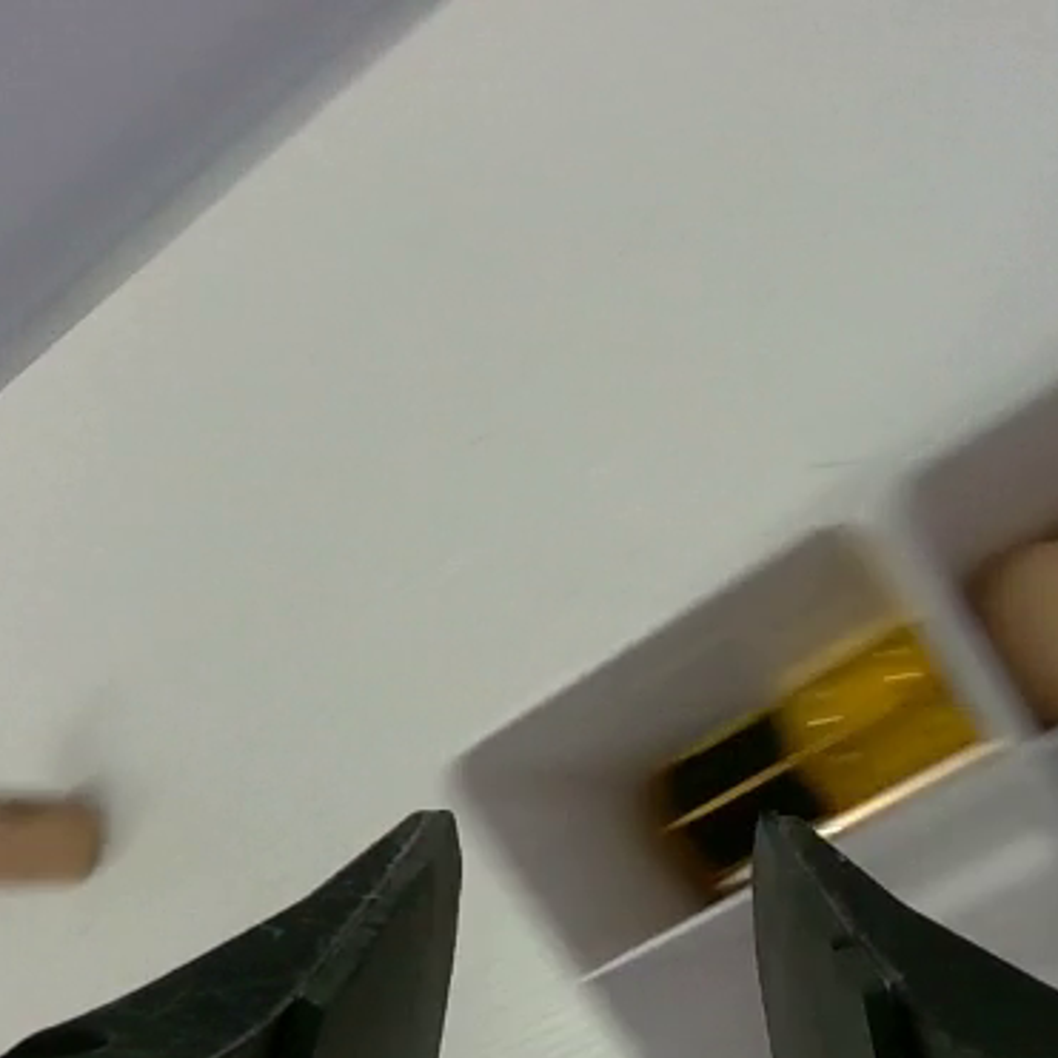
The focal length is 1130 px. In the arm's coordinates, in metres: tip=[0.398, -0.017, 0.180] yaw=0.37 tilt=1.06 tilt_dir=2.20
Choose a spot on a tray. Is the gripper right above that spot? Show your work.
Tray: at (668, 988)
Spot straight below the gripper: (884, 841)
Gap right in the image ≈ -0.026 m
Gap up in the image ≈ -0.030 m
Image right, in the arm's axes = (cos(yaw), sin(yaw)) = (cos(0.37), sin(0.37)) = (0.932, 0.362)
Image up, in the arm's axes = (-sin(yaw), cos(yaw)) = (-0.362, 0.932)
Move = gap right × image right + gap up × image up = -0.026 × (0.932, 0.362) + (-0.030) × (-0.362, 0.932) = (-0.013, -0.037) m
Goal = tip + move = (0.398, -0.017) + (-0.013, -0.037) = (0.385, -0.054) m
Distance to move = √((-0.013)² + (-0.037)²) = 0.039 m
Lined up (within 0.02 m)? 0.039 ≥ 0.02, so no
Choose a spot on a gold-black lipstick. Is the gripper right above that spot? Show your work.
Gold-black lipstick: at (822, 734)
Spot straight below the gripper: (884, 841)
Gap right in the image ≈ -0.002 m
Gap up in the image ≈ 0.024 m
Image right, in the arm's axes = (cos(yaw), sin(yaw)) = (cos(0.37), sin(0.37)) = (0.932, 0.362)
Image up, in the arm's axes = (-sin(yaw), cos(yaw)) = (-0.362, 0.932)
Move = gap right × image right + gap up × image up = -0.002 × (0.932, 0.362) + 0.024 × (-0.362, 0.932) = (-0.011, 0.022) m
Goal = tip + move = (0.398, -0.017) + (-0.011, 0.022) = (0.387, 0.005) m
Distance to move = √((-0.011)² + 0.022²) = 0.025 m
Lined up (within 0.02 m)? 0.025 ≥ 0.02, so no
